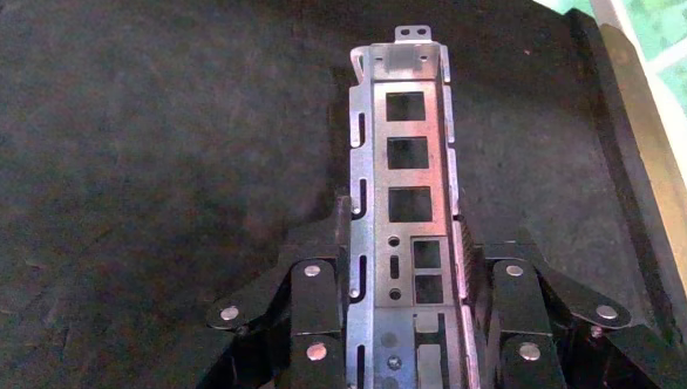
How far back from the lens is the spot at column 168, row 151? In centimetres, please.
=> 16
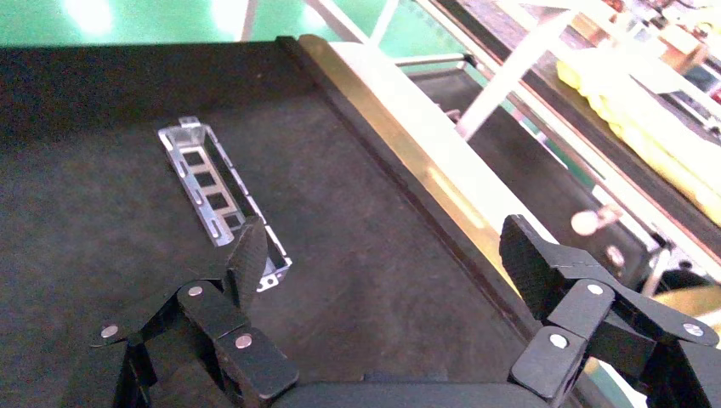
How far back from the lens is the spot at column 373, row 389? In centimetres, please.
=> 7
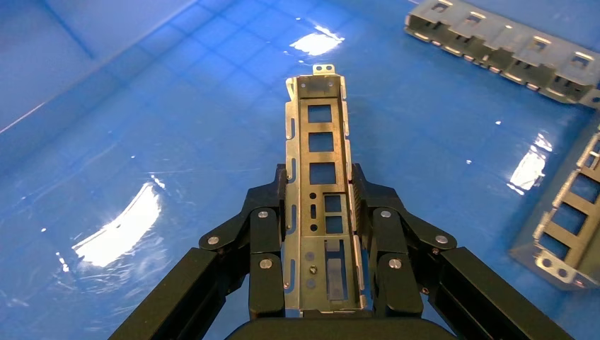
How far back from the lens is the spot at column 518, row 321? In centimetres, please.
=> 8
